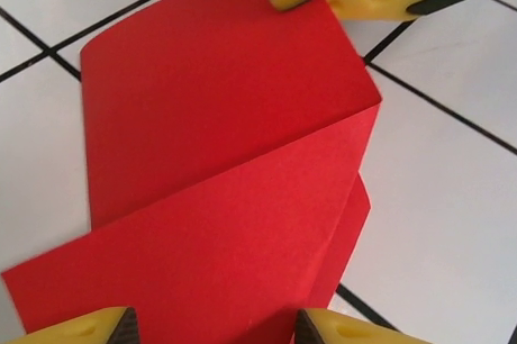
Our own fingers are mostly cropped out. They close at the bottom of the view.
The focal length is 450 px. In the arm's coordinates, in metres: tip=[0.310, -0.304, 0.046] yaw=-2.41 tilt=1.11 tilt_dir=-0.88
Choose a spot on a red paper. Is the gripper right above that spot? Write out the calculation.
Red paper: pixel (230, 108)
Going straight down, the gripper lands at: (213, 341)
Gap right in the picture ≈ 0.004 m
Gap up in the picture ≈ 0.064 m
Picture right, in the arm's axes = (cos(yaw), sin(yaw)) = (cos(-2.41), sin(-2.41)) = (-0.744, -0.668)
Picture up, in the arm's axes = (-sin(yaw), cos(yaw)) = (0.668, -0.744)
Move = gap right × picture right + gap up × picture up = 0.004 × (-0.744, -0.668) + 0.064 × (0.668, -0.744) = (0.040, -0.050) m
New position = tip + move = (0.310, -0.304) + (0.040, -0.050) = (0.350, -0.354) m
Length of the move = √(0.040² + (-0.050)²) = 0.064 m
Lined up (within 0.02 m)? 0.064 ≥ 0.02, so no
